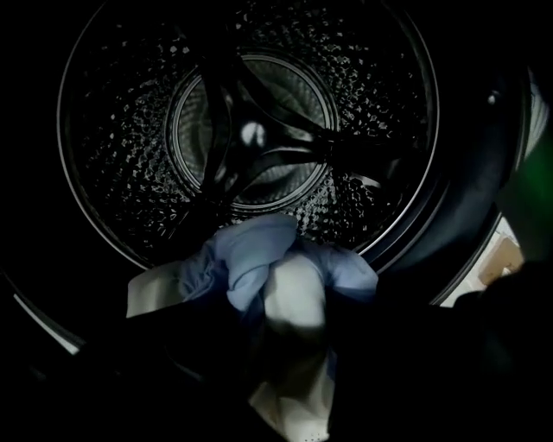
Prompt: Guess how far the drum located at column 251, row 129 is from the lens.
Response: It's 12.9 inches away.

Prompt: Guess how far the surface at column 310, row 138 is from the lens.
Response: It's 14.1 inches away.

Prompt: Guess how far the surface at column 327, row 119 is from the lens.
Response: It's 12.7 inches away.

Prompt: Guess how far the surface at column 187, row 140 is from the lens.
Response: It's 11.7 inches away.

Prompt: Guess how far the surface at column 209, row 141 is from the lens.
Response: It's 12.4 inches away.

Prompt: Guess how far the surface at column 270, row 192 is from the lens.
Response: It's 17.4 inches away.

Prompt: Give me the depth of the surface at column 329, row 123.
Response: It's roughly 12.9 inches from the lens.

